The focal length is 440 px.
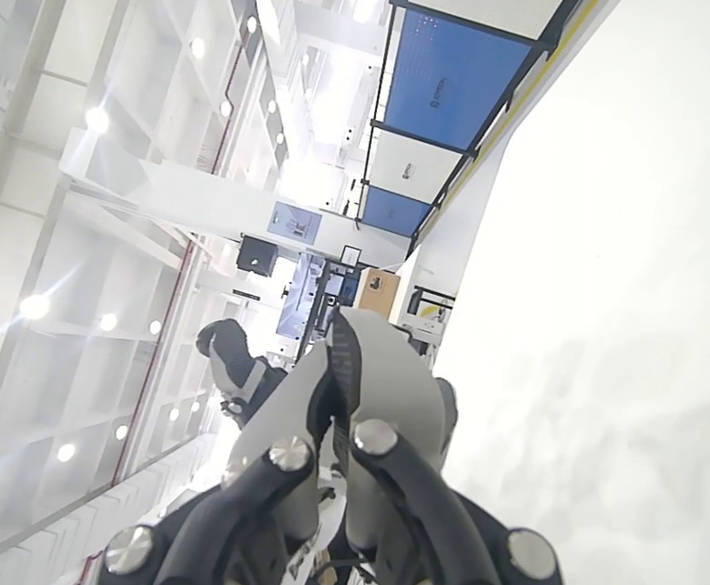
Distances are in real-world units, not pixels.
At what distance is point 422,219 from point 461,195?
1.306 metres

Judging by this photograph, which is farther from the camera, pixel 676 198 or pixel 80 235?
pixel 80 235

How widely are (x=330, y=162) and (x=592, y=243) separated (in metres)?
6.993

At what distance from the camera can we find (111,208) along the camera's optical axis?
591.7 cm

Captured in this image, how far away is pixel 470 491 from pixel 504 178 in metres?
0.477

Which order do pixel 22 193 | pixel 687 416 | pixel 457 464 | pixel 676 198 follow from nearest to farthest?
pixel 687 416 → pixel 676 198 → pixel 457 464 → pixel 22 193

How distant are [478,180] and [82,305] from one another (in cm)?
538.0

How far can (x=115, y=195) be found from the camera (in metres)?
5.361

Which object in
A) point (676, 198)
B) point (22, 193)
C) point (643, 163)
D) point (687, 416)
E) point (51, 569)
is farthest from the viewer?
point (51, 569)

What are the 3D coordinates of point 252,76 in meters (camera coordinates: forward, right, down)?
(7.325, -1.687, -3.556)

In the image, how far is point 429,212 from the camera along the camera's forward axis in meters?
4.983

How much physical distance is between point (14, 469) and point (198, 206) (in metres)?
4.384

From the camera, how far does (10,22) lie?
4749mm

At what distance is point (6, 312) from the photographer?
14.746 feet

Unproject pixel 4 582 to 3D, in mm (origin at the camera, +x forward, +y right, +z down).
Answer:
(4875, -4754, 3934)

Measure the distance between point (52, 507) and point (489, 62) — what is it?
307.17 inches

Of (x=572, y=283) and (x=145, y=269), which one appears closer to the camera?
(x=572, y=283)

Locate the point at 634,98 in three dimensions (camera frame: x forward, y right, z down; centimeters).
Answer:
(36.3, 22.7, -15.3)

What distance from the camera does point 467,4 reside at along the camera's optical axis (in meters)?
2.690

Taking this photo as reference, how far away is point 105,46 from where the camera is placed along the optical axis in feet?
16.864

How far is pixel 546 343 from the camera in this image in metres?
0.358

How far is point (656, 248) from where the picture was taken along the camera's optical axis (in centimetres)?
26.8

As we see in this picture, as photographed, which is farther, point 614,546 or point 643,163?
point 643,163
